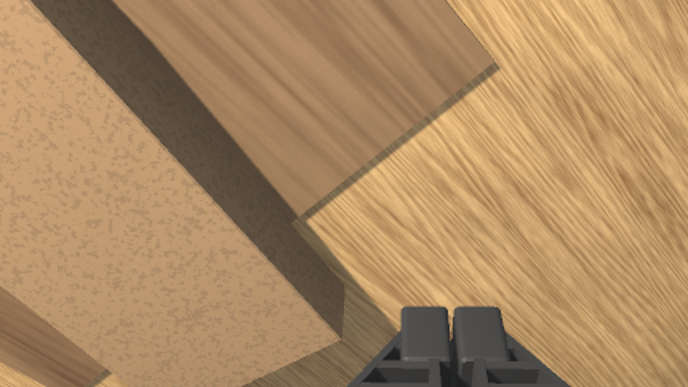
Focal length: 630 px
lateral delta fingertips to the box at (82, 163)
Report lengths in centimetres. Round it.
left: 13

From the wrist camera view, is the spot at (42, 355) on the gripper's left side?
yep

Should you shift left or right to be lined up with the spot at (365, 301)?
left

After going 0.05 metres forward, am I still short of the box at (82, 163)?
yep

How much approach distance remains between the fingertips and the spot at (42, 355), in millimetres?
164

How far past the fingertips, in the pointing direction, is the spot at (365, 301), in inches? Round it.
7

